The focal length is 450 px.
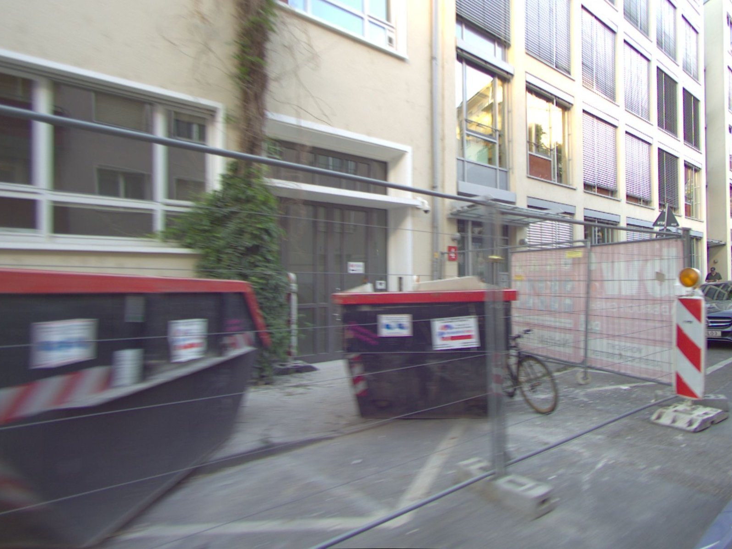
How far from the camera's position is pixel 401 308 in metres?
4.45

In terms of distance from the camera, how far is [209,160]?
692cm

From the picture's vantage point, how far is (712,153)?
80.3ft

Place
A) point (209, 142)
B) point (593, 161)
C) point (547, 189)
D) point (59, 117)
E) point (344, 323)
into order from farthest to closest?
point (593, 161)
point (547, 189)
point (344, 323)
point (209, 142)
point (59, 117)

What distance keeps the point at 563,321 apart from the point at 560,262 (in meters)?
0.92

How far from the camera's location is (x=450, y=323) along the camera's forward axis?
4435mm

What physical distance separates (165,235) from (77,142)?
561 centimetres

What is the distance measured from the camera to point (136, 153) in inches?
412

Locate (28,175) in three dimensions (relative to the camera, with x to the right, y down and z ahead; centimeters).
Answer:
(-714, -202, 994)

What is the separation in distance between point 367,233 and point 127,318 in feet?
21.2

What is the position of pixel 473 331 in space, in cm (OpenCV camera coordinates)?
(247, 125, 1030)

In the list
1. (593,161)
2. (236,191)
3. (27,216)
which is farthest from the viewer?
(593,161)

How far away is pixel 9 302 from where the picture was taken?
6.61 feet

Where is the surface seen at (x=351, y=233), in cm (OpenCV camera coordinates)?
(-72, -207, 2370)

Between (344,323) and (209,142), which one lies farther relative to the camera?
(344,323)

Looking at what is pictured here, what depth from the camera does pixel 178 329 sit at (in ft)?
10.9

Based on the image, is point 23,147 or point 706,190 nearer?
point 23,147

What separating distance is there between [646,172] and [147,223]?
16745 millimetres

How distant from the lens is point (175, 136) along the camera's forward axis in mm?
1898

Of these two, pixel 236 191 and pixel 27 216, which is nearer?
pixel 236 191

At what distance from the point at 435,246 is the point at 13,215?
8886 millimetres

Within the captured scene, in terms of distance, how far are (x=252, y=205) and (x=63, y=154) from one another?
6.34 m

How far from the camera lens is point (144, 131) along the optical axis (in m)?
1.84
